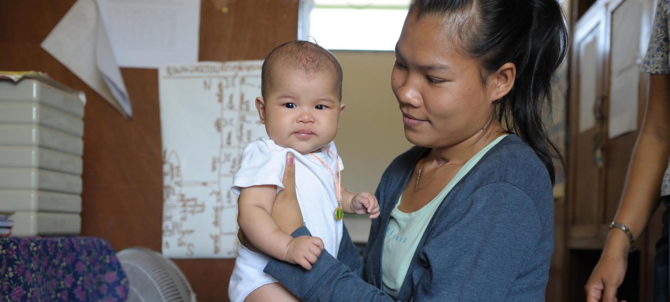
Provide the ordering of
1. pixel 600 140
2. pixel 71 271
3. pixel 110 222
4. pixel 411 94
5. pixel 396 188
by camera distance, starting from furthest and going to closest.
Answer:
pixel 600 140, pixel 110 222, pixel 71 271, pixel 396 188, pixel 411 94

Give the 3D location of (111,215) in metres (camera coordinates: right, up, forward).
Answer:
(-0.92, -0.27, 2.42)

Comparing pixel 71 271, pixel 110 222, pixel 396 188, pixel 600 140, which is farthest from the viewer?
pixel 600 140

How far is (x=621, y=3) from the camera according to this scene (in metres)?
3.16

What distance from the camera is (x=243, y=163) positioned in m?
1.21

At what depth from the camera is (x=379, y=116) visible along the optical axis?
5.42m

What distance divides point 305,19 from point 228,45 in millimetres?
349

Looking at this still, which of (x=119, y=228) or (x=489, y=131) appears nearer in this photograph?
(x=489, y=131)

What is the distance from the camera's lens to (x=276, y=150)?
1.24 m

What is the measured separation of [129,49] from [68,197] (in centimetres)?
78

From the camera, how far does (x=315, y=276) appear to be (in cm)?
103

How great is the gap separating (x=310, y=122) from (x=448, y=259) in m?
0.46

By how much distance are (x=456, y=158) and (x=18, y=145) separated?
1.28 metres

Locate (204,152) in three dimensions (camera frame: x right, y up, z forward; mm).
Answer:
(-547, -7, 2459)

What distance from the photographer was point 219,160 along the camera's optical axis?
8.05 feet

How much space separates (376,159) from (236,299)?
13.8 feet

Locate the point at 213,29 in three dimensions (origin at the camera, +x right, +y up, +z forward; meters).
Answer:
(-0.51, 0.51, 2.47)

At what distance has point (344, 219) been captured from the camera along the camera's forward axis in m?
5.32

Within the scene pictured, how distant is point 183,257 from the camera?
2.43m

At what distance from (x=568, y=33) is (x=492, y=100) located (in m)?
0.31

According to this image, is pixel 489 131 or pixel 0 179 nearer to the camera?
pixel 489 131

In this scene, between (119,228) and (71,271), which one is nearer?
(71,271)

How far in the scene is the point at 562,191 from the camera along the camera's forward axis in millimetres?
4328
